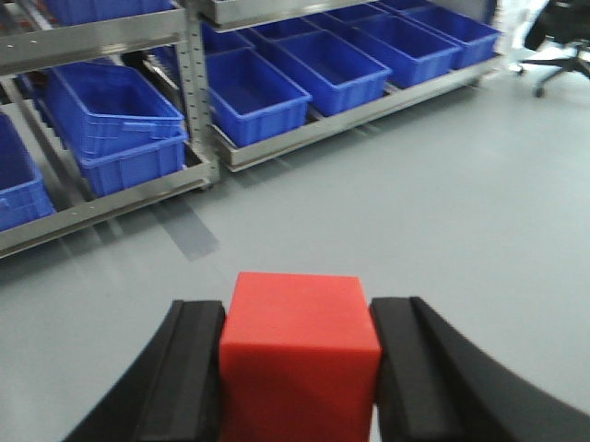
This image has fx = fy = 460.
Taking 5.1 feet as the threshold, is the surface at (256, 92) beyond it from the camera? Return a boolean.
True
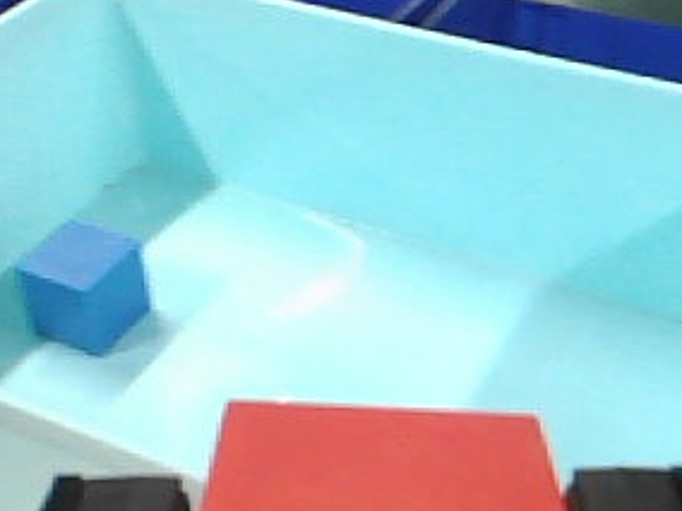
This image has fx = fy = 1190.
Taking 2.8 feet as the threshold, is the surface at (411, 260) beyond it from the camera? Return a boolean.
False
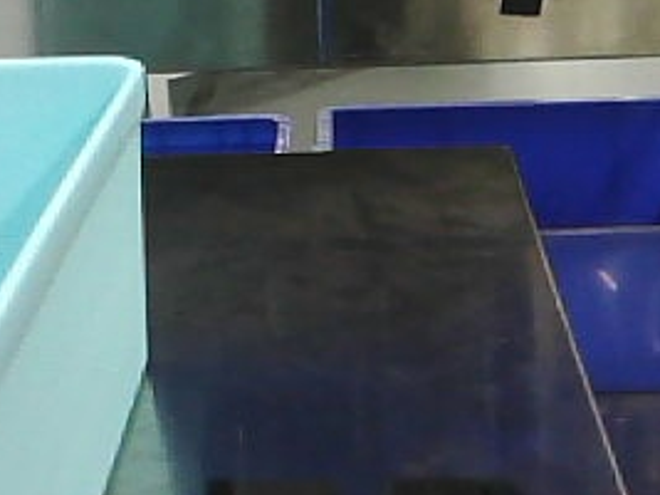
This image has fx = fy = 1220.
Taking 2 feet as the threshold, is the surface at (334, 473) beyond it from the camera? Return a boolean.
False
